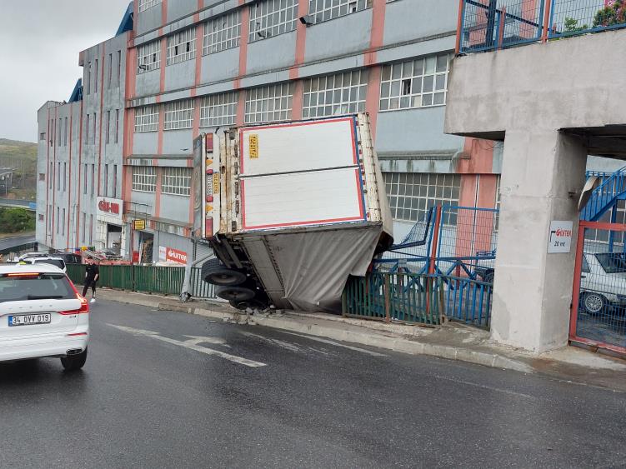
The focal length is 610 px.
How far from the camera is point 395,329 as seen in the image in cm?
1139

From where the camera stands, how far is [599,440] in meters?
5.81

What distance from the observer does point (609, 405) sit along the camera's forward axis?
22.8ft

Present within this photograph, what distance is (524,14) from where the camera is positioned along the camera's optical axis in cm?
1063

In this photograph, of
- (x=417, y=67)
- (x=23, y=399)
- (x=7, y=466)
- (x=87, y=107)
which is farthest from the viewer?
(x=87, y=107)

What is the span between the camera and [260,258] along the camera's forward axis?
12282 mm

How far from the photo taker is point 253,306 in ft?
46.6

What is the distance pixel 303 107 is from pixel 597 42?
59.3 feet

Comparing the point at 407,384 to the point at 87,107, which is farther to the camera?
the point at 87,107

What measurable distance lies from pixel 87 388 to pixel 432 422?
165 inches

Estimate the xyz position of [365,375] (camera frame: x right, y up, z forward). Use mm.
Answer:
(708, -1900, 8294)

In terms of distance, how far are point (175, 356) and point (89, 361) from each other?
1.25m

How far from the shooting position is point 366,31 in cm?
2240

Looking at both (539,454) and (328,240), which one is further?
(328,240)

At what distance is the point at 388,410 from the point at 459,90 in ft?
19.1

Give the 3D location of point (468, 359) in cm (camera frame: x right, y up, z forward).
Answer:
(235, -189, 930)

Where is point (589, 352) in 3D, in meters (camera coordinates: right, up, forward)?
(4.20, -1.80, 9.36)

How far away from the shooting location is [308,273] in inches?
489

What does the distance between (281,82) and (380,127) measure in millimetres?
7066

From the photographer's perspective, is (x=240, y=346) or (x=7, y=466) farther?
(x=240, y=346)

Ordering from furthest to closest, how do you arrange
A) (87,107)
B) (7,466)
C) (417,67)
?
(87,107) > (417,67) > (7,466)

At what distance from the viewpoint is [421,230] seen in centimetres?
1548

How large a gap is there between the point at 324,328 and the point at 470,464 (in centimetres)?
678
